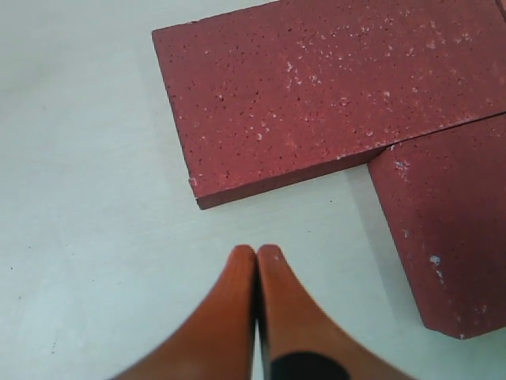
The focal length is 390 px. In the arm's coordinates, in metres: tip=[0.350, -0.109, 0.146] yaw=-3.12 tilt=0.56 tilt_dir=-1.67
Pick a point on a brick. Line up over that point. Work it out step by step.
Brick: at (439, 182)
Spot straight below the gripper: (236, 261)
Offset right in the image ≈ 0.122 m
Offset up in the image ≈ 0.049 m
Image right, in the arm's axes = (cos(yaw), sin(yaw)) = (cos(-3.12), sin(-3.12)) = (-1.000, -0.022)
Image up, in the arm's axes = (-sin(yaw), cos(yaw)) = (0.022, -1.000)
Move = offset right × image right + offset up × image up = 0.122 × (-1.000, -0.022) + 0.049 × (0.022, -1.000) = (-0.121, -0.052) m
Target = tip + move = (0.350, -0.109) + (-0.121, -0.052) = (0.229, -0.161) m
Length of the move = √((-0.121)² + (-0.052)²) = 0.132 m
Lined up already (within 0.02 m)? 0.132 ≥ 0.02, so no
